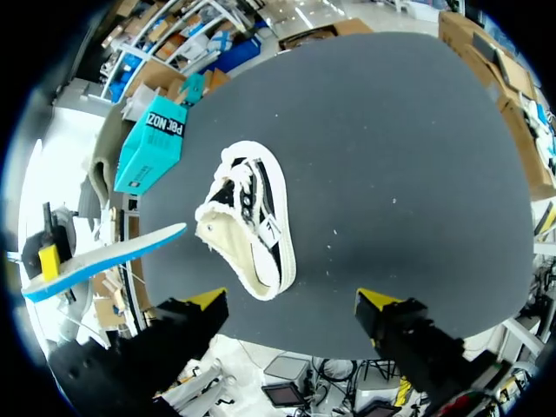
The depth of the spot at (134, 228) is 105.5 cm.
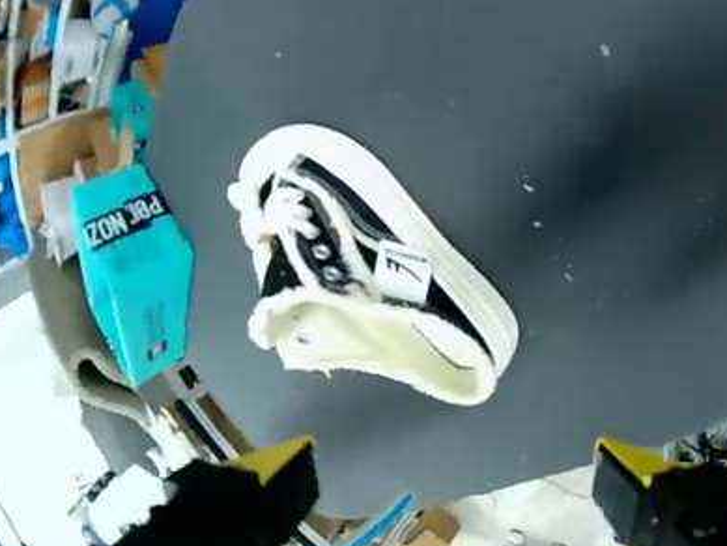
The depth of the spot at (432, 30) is 21.6 cm.
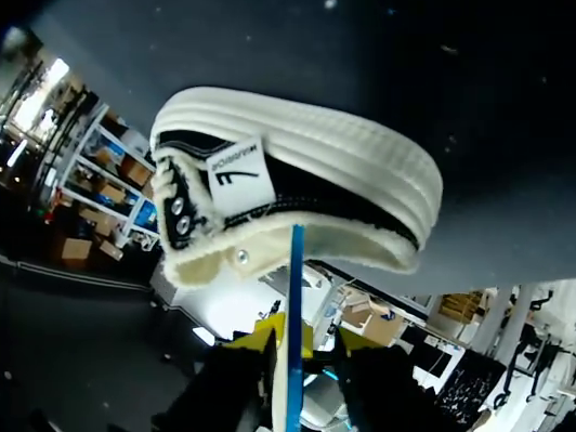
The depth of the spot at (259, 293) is 345.9 cm.
